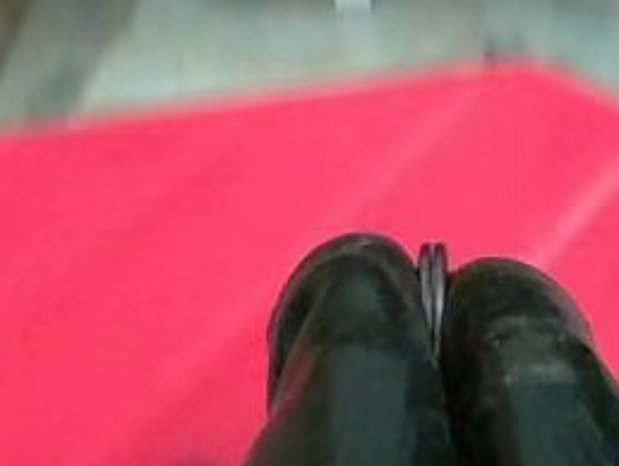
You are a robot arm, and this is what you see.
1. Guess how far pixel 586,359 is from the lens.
~7.0 centimeters
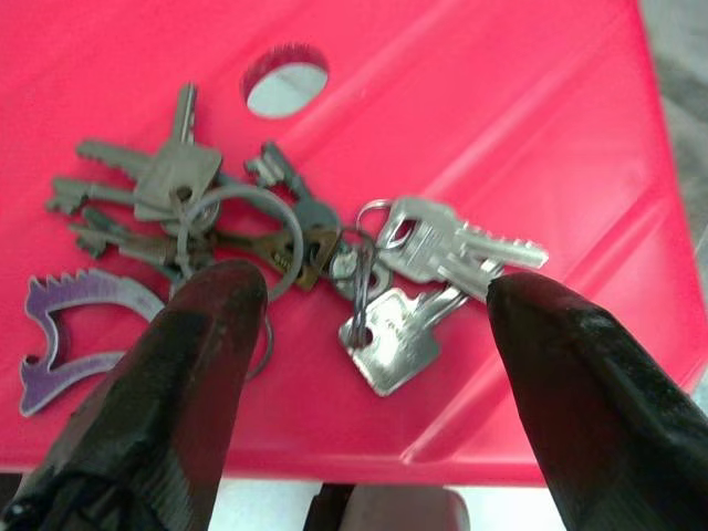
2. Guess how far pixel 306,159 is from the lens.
~14.0 centimeters
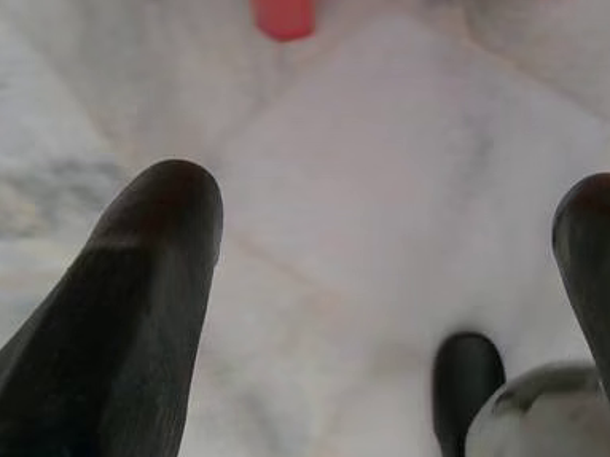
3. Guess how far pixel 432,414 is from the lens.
~62.8 centimeters
